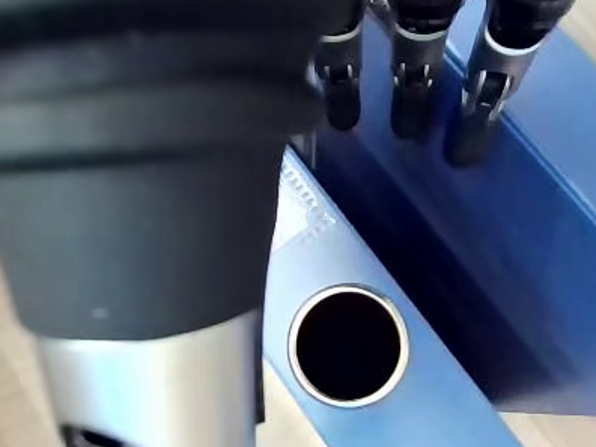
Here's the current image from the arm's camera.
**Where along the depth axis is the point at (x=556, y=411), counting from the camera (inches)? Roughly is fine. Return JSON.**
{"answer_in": 8}

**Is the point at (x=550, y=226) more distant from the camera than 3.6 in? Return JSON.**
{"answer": true}

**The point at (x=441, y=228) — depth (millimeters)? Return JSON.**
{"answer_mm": 138}

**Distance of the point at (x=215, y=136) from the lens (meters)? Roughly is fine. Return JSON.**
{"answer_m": 0.05}

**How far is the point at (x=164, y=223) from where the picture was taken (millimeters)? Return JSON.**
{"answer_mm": 56}

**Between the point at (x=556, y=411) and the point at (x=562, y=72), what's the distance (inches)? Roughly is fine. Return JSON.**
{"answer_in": 6}

